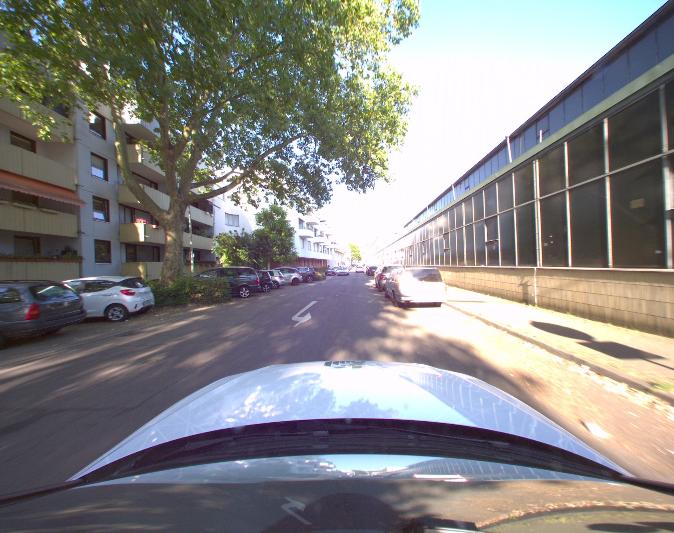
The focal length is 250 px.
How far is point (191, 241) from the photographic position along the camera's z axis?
58.7 feet

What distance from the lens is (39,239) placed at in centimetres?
1459

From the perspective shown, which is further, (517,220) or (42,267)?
(42,267)

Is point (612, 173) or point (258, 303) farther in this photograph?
point (258, 303)

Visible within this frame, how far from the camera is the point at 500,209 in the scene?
9193 mm

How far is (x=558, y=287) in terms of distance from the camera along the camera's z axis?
6483mm

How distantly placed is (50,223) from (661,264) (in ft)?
76.0

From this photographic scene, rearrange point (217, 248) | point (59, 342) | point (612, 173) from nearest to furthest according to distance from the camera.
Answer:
point (612, 173) < point (59, 342) < point (217, 248)

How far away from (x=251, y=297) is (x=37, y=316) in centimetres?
866

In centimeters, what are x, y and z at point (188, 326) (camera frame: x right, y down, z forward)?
(-432, 172, 713)

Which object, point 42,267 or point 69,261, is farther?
point 69,261

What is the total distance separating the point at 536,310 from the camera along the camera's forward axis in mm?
6748

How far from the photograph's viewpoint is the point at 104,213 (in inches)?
673

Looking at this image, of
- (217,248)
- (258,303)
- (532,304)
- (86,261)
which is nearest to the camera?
(532,304)

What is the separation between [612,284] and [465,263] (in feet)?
23.6

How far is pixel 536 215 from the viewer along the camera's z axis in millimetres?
7307

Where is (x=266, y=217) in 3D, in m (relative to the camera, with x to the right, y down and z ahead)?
(-9.03, -5.58, 30.38)

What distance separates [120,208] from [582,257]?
25.3 metres

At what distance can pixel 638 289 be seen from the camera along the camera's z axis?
4623 millimetres

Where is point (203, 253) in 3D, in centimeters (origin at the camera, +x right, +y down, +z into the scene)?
(-1601, -127, 2919)

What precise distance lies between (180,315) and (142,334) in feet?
8.99

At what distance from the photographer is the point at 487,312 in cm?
687

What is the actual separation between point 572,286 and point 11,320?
12903mm
